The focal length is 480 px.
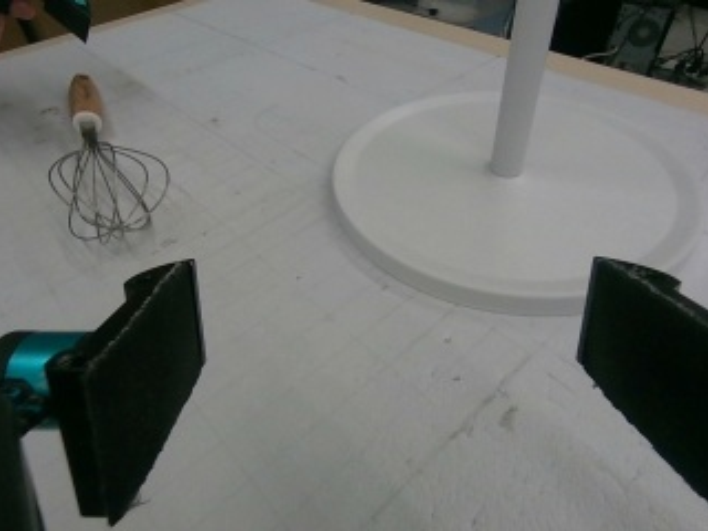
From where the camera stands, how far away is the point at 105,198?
1.012ft

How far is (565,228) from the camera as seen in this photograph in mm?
249

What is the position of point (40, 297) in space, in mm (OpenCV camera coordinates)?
(-164, 17, 246)

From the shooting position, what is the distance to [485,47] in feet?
1.496

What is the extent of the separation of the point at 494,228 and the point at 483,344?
0.068m

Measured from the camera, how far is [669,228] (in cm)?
24.5

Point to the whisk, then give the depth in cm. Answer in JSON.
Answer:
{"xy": [107, 189], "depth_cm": 31.7}

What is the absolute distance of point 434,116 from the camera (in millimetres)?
342

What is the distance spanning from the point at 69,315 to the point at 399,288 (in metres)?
0.166

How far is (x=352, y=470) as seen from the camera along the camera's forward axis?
0.577 ft

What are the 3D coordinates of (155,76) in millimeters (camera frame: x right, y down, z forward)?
(-188, -179, 448)

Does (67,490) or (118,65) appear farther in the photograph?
(118,65)

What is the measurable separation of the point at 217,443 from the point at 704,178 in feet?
1.009

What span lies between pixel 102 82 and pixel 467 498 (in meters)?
0.465

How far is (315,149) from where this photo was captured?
0.338 meters

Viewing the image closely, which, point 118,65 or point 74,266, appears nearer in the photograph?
point 74,266

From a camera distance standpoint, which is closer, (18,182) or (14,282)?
(14,282)

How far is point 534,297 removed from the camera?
21.7 centimetres
